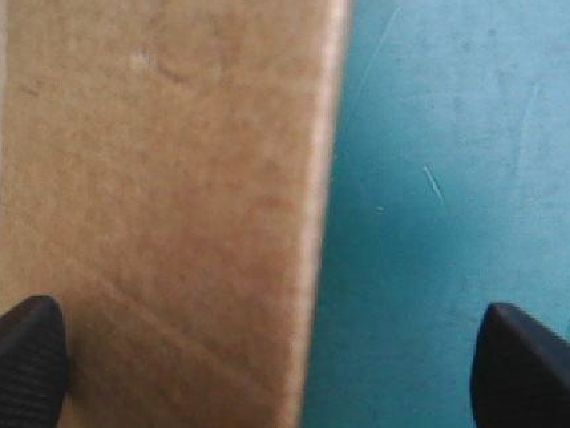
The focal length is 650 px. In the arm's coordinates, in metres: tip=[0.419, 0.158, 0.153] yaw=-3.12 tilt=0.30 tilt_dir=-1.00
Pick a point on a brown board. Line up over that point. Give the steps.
Brown board: pixel (177, 12)
Spot straight below the gripper: (269, 346)
Offset right in the picture ≈ -0.013 m
Offset up in the picture ≈ 0.058 m
Picture right, in the arm's axes = (cos(yaw), sin(yaw)) = (cos(-3.12), sin(-3.12)) = (-1.000, -0.022)
Picture up, in the arm's axes = (-sin(yaw), cos(yaw)) = (0.022, -1.000)
Move = offset right * picture right + offset up * picture up = -0.013 * (-1.000, -0.022) + 0.058 * (0.022, -1.000) = (0.014, -0.058) m
New position = tip + move = (0.419, 0.158) + (0.014, -0.058) = (0.433, 0.100) m
Distance to move = sqrt(0.014^2 + (-0.058)^2) = 0.060 m
Lined up before the move (within 0.02 m)? 0.060 >= 0.02, so no
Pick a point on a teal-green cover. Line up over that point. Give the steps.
Teal-green cover: pixel (513, 144)
Spot straight below the gripper: (269, 346)
Offset right in the picture ≈ 0.055 m
Offset up in the picture ≈ 0.036 m
Picture right, in the arm's axes = (cos(yaw), sin(yaw)) = (cos(-3.12), sin(-3.12)) = (-1.000, -0.022)
Picture up, in the arm's axes = (-sin(yaw), cos(yaw)) = (0.022, -1.000)
Move = offset right * picture right + offset up * picture up = 0.055 * (-1.000, -0.022) + 0.036 * (0.022, -1.000) = (-0.054, -0.037) m
New position = tip + move = (0.419, 0.158) + (-0.054, -0.037) = (0.365, 0.121) m
Distance to move = sqrt((-0.054)^2 + (-0.037)^2) = 0.065 m
Lined up before the move (within 0.02 m)? 0.065 >= 0.02, so no
